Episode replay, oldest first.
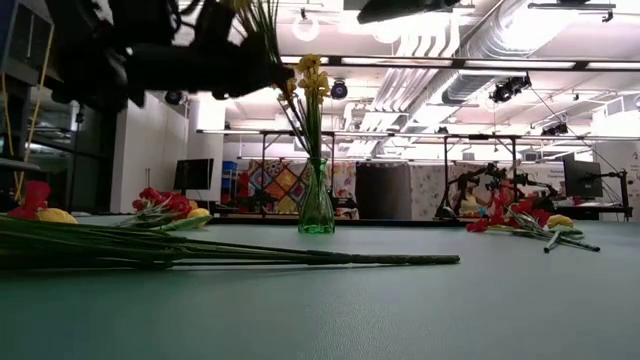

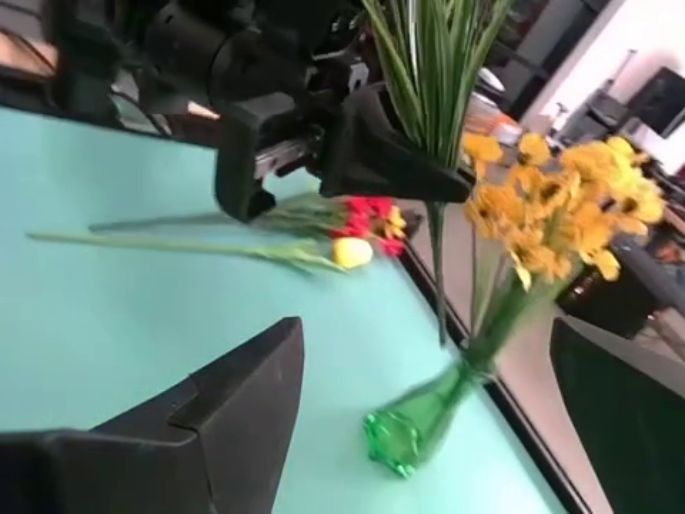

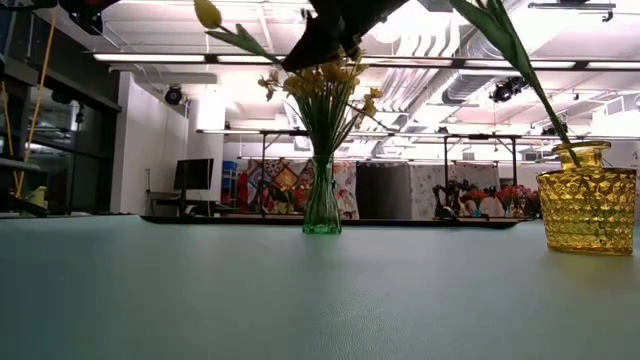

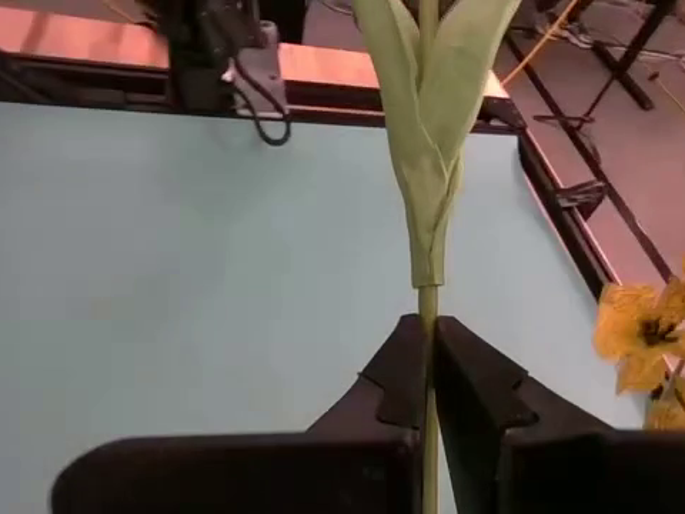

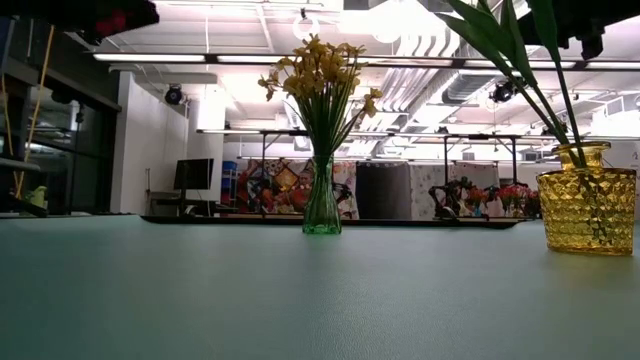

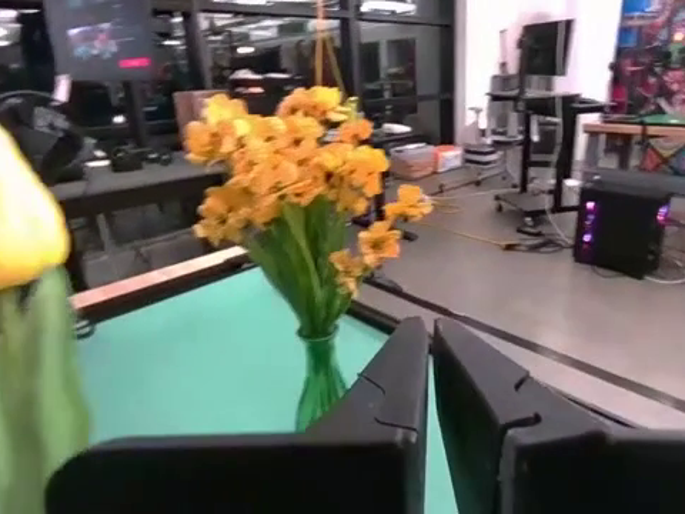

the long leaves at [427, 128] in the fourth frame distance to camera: 10 cm
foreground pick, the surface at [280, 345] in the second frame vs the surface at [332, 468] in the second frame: The surface at [280, 345] in the second frame
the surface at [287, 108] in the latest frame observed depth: 35 cm
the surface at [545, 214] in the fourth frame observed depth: 50 cm
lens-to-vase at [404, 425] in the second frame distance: 37 cm
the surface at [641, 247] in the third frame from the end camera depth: 192 cm
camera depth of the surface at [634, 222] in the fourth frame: 200 cm
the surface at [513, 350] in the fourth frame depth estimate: 39 cm
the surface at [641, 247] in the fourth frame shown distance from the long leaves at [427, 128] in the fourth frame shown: 225 cm
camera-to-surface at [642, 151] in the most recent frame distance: 312 cm
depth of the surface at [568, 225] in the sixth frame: 354 cm
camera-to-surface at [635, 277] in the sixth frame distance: 266 cm
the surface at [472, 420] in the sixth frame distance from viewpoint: 7 cm
